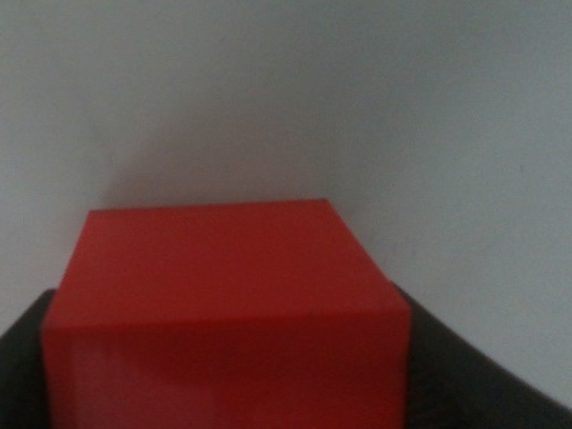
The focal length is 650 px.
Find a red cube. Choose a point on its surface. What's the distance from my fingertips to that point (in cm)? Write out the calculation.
Where the fingertips would meet: at (226, 330), depth ≈ 11.9 cm
Red cube: at (225, 323), depth ≈ 9.4 cm
Ahead = object depth - fingertip depth = 9.4 - 11.9 = -2.5 cm
Right of the fingertips ≈ -0.1 cm
Down from the fingertips ≈ -0.7 cm
Straight-line distance = √(ahead² + right² + down²) = √((-2.5)² + (-0.1)² + (-0.7)²) = 2.6 cm
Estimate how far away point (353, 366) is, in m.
0.098
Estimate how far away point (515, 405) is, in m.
0.076
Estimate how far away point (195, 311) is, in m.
0.096
